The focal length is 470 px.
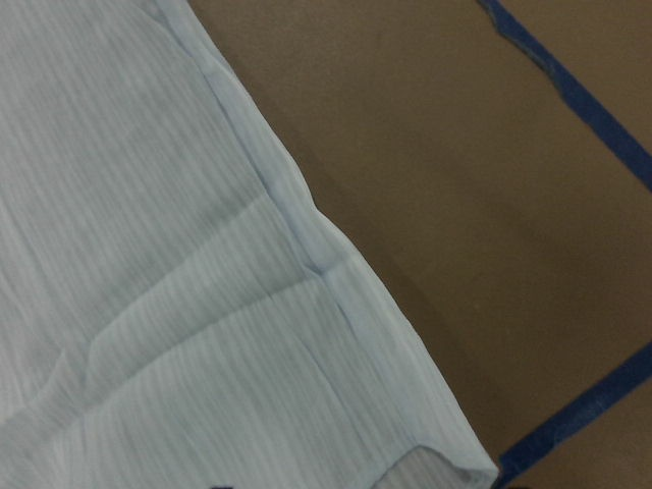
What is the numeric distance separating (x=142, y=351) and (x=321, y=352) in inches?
3.25

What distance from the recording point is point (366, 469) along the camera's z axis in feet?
0.624

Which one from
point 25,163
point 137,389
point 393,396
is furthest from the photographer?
point 25,163

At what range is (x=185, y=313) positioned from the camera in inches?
8.36

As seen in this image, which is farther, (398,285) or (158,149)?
(158,149)

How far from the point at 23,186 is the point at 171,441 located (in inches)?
5.66

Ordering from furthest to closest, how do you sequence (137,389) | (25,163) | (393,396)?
(25,163) → (137,389) → (393,396)

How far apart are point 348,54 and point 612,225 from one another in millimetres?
135

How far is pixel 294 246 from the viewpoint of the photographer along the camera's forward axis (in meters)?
0.206

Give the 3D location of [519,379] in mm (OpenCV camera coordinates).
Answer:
(77, 55, 190)

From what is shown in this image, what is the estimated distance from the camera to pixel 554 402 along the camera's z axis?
0.186 metres

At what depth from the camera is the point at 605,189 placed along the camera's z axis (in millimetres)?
192

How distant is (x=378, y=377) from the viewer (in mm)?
194

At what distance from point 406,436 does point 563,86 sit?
160 mm

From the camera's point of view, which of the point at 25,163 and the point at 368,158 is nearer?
the point at 368,158

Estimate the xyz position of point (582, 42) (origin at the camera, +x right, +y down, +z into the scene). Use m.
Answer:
(0.108, -0.085, 0.200)

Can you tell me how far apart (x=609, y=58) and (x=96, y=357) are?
26.1 centimetres

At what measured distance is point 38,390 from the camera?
220mm

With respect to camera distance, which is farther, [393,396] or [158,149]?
[158,149]

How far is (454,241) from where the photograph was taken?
200 mm

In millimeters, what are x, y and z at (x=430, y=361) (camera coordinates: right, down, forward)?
(42, 48, 191)

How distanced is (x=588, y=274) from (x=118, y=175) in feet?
0.701

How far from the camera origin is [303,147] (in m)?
0.216
